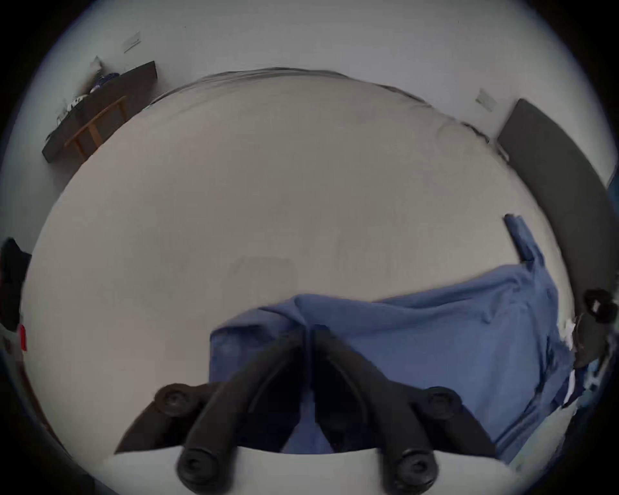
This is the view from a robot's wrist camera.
what is distance between pixel x=436, y=252 and pixel x=158, y=292
I need it in cm. Digits only.
27.1

what is distance between pixel x=255, y=156 and pixel x=460, y=168
I need it in cm. Digits only.
41.5

what is distance between pixel x=160, y=229 and pixel x=331, y=158
I need it in cm. Digits only.
21.9

Figure out whether pixel x=158, y=292 or pixel x=255, y=156 is nearer the camera.
pixel x=158, y=292

Does pixel x=160, y=229 or pixel x=331, y=158 sit farther from the camera?
pixel x=331, y=158

ok so pixel x=197, y=257 and pixel x=436, y=252, which one is further away from the camera in this shot
pixel x=436, y=252

